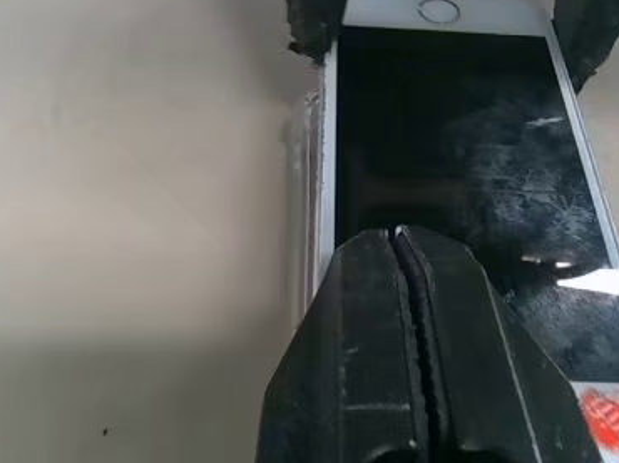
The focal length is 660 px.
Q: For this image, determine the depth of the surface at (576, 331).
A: That's 10.7 cm.
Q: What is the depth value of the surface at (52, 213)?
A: The depth is 13.6 cm.
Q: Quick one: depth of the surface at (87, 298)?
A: It's 12.5 cm away.
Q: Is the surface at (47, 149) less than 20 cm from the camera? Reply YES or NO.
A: YES.
